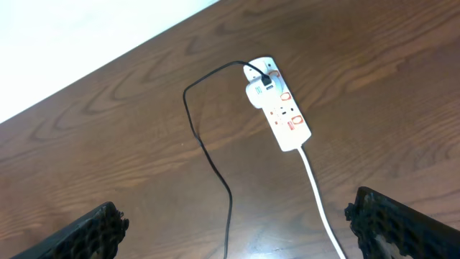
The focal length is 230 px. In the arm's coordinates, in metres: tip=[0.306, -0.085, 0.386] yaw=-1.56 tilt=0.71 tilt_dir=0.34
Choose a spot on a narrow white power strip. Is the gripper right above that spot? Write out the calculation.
Narrow white power strip: pixel (270, 97)
Spot straight below the gripper: (280, 190)
Offset right in the image ≈ -0.008 m
Offset up in the image ≈ 0.178 m
Image right, in the arm's axes = (cos(yaw), sin(yaw)) = (cos(-1.56), sin(-1.56)) = (0.011, -1.000)
Image up, in the arm's axes = (-sin(yaw), cos(yaw)) = (1.000, 0.011)
Move = offset right · image right + offset up · image up = -0.008 · (0.011, -1.000) + 0.178 · (1.000, 0.011) = (0.178, 0.010) m
Target = tip + move = (0.306, -0.085) + (0.178, 0.010) = (0.484, -0.075) m
Length of the move = √(0.178² + 0.010²) = 0.178 m
Lined up (within 0.02 m)? 0.178 ≥ 0.02, so no
